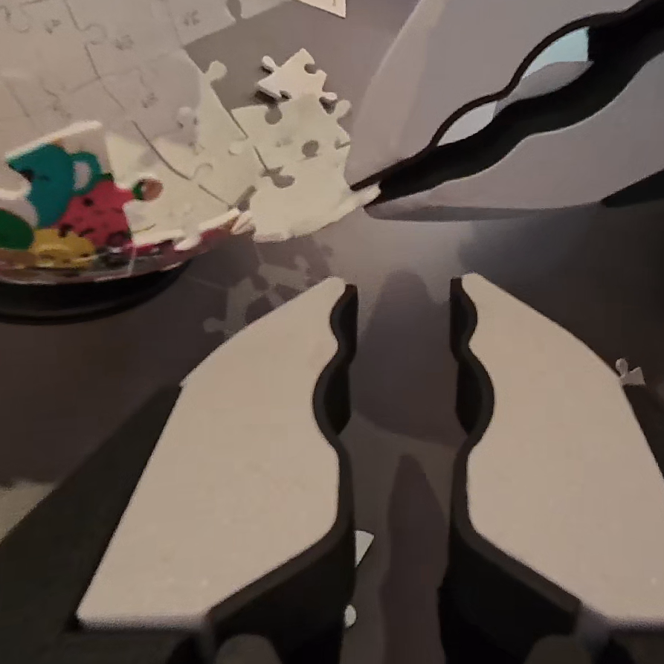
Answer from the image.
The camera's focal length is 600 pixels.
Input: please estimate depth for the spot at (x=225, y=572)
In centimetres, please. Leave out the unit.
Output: 6.9
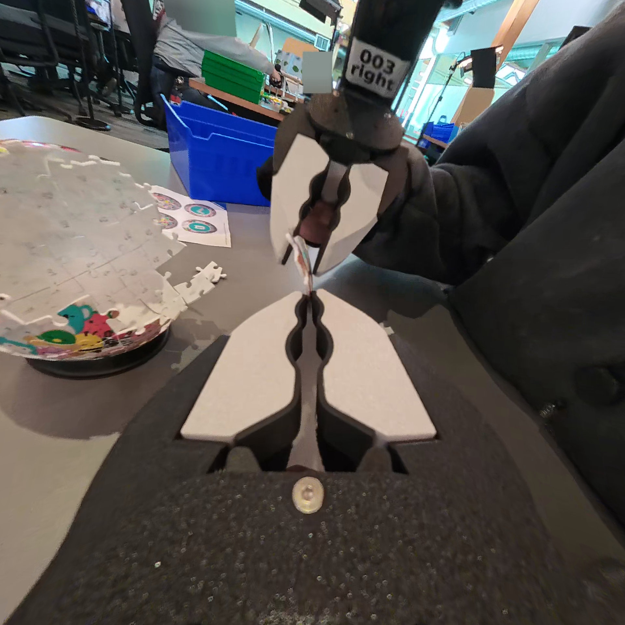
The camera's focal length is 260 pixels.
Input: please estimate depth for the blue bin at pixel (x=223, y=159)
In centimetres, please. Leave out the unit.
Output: 40.5
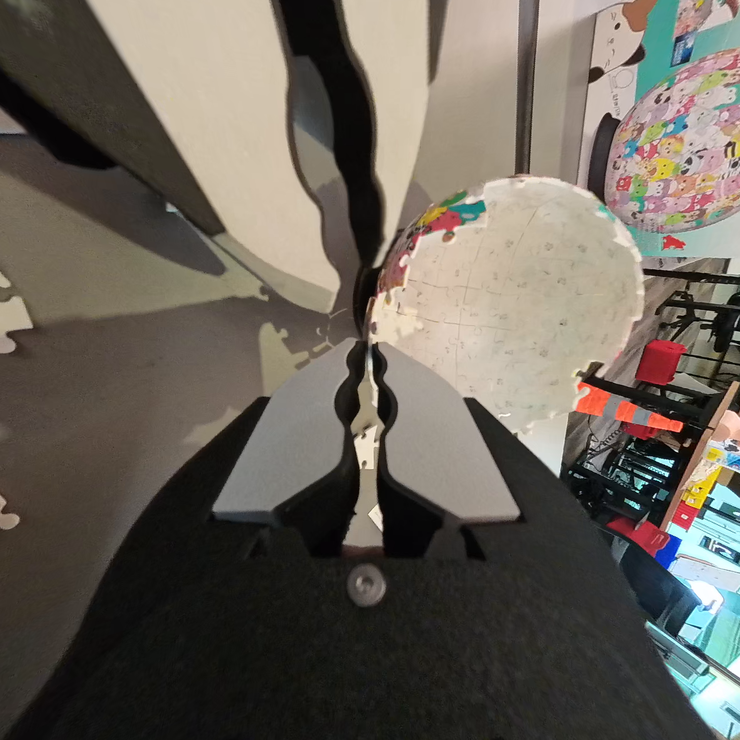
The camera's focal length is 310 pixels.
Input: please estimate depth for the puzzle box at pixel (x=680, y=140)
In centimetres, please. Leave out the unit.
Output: 24.9
